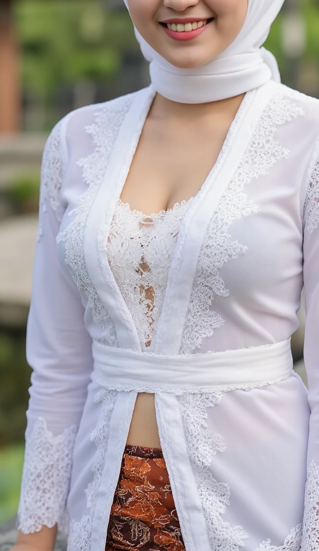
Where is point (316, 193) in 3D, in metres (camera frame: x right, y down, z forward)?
(0.21, -0.11, 1.31)

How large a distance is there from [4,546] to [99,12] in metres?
27.2

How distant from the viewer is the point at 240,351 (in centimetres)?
136

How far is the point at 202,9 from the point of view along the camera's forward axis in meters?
1.36

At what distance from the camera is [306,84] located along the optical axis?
29.5 metres

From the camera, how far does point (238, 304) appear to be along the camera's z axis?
1343 millimetres

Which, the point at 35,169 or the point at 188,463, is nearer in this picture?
the point at 188,463

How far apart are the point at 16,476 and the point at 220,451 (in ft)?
11.1

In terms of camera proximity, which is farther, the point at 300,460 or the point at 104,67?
the point at 104,67

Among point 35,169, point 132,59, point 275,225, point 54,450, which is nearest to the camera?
point 275,225

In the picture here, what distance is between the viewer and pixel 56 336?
155 cm

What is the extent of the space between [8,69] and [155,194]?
12057mm

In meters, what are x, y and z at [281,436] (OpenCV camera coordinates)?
(0.17, 0.22, 1.37)

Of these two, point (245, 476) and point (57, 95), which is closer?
point (245, 476)

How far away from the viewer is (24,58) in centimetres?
2953

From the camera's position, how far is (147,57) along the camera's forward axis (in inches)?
61.7

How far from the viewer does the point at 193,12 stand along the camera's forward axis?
135 cm

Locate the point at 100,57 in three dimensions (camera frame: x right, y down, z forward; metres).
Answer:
(-1.63, -6.07, 27.96)

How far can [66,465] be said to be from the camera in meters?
1.57

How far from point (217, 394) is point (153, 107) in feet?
1.54

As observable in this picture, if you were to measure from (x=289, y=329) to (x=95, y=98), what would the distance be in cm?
2917

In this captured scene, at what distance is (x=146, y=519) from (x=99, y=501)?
0.08m

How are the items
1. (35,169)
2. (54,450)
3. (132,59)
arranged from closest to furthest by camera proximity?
1. (54,450)
2. (35,169)
3. (132,59)
